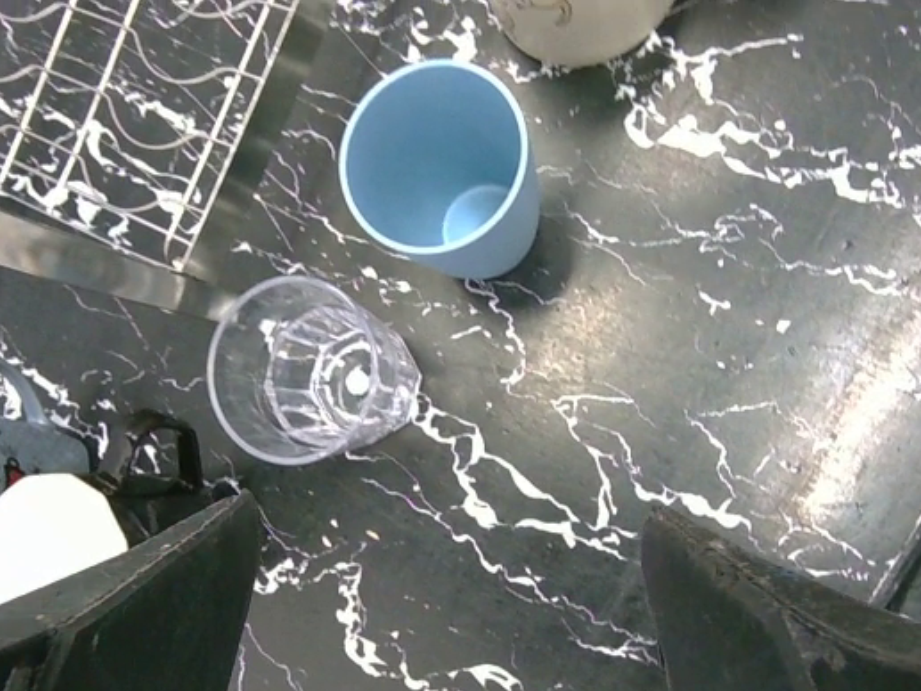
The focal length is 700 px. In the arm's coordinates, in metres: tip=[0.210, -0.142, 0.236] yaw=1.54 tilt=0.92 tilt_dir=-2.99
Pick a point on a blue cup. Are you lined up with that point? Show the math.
Blue cup: pixel (440, 166)
Going straight down, the gripper lands at: (550, 477)
Error right in the image ≈ -0.051 m
Error up in the image ≈ 0.155 m
Image right, in the arm's axes = (cos(yaw), sin(yaw)) = (cos(1.54), sin(1.54)) = (0.031, 1.000)
Image up, in the arm's axes = (-sin(yaw), cos(yaw)) = (-1.000, 0.031)
Move = error right × image right + error up × image up = -0.051 × (0.031, 1.000) + 0.155 × (-1.000, 0.031) = (-0.157, -0.046) m
Target = tip + move = (0.210, -0.142) + (-0.157, -0.046) = (0.053, -0.188) m
Length of the move = √((-0.157)² + (-0.046)²) = 0.164 m
Lined up (within 0.02 m)? 0.164 ≥ 0.02, so no
